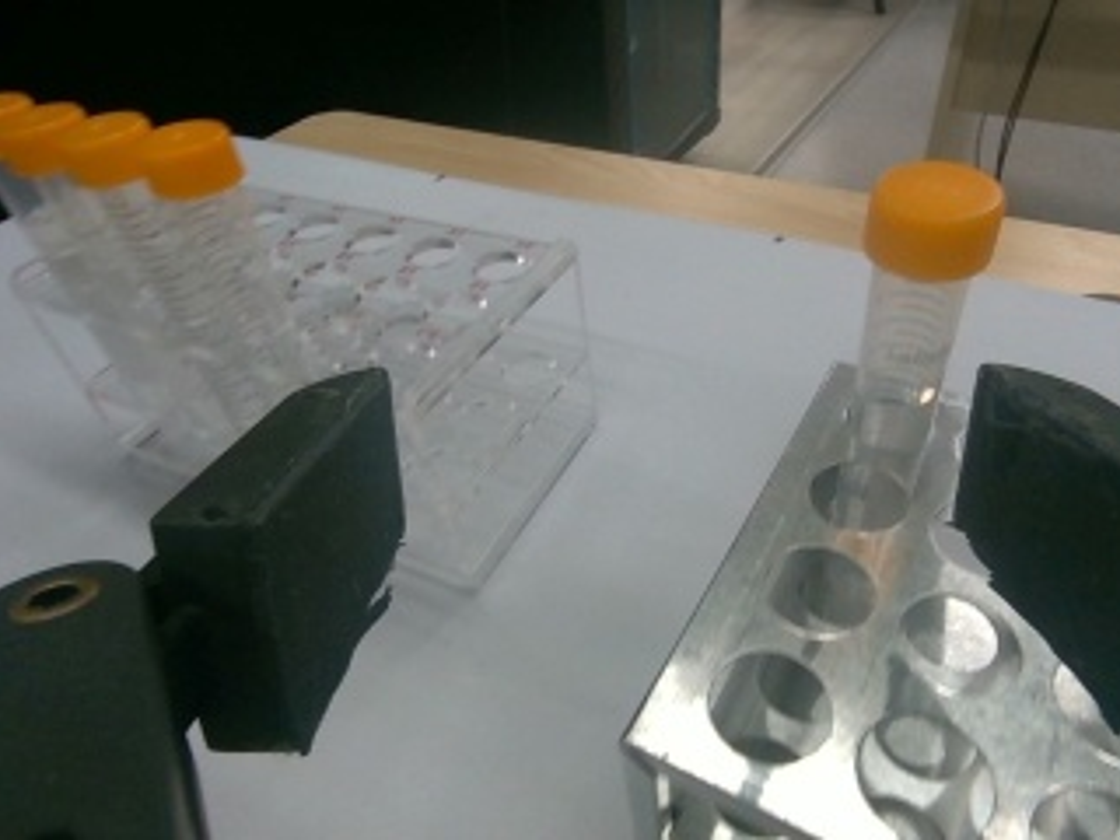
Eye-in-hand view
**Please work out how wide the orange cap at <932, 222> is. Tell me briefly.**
Looks like 20 millimetres.

